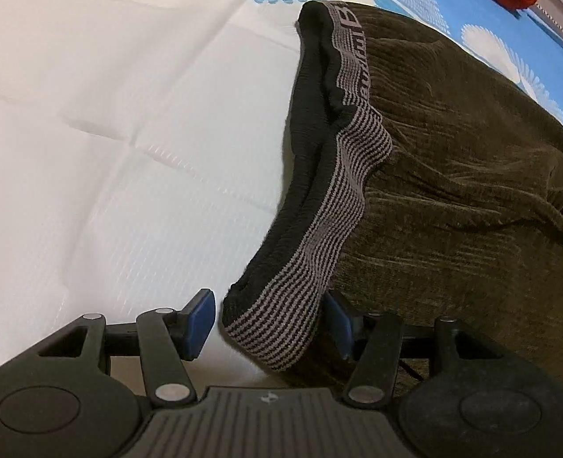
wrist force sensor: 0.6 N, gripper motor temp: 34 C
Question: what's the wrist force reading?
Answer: 0.6 N

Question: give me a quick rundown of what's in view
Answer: A dark brownish garment with a gathered, striped band lies on a plain white surface. Black gripper fingers reach in from the bottom edge, on either side of the band's near end. A bit of blue patterned material shows at the top right.

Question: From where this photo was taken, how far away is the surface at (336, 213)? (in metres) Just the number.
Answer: 0.161

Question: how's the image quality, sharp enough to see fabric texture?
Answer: Yes, it's reasonably sharp and evenly lit, with the fabric's ribbing and weave visible.

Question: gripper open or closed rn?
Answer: Open

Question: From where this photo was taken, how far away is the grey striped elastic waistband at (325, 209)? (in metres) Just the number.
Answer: 0.157

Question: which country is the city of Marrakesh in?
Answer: Marrakesh is in Morocco.

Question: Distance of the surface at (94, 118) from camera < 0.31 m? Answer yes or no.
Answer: yes

